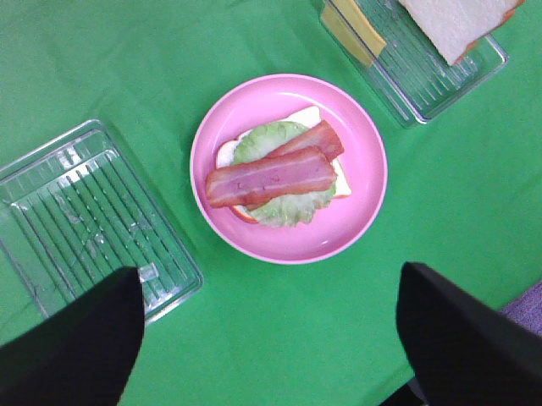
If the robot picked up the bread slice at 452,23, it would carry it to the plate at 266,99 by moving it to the left in the frame.
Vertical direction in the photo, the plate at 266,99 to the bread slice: up.
